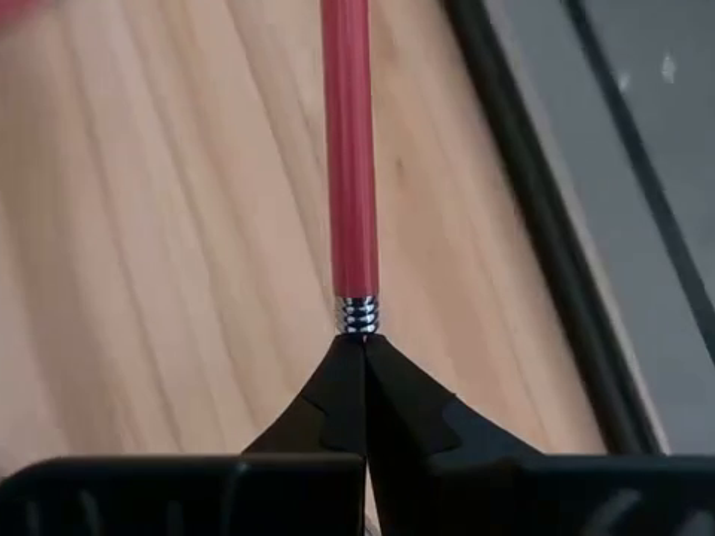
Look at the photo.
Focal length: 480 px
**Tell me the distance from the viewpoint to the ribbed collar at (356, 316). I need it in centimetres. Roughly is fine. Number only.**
10

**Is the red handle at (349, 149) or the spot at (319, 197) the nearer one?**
red handle at (349, 149)

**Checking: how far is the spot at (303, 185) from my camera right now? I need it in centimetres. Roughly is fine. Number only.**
27

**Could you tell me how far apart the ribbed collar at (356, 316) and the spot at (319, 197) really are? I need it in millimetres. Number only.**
174

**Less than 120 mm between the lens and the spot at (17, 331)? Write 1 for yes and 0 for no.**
0

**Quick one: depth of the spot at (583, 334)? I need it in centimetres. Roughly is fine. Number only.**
29

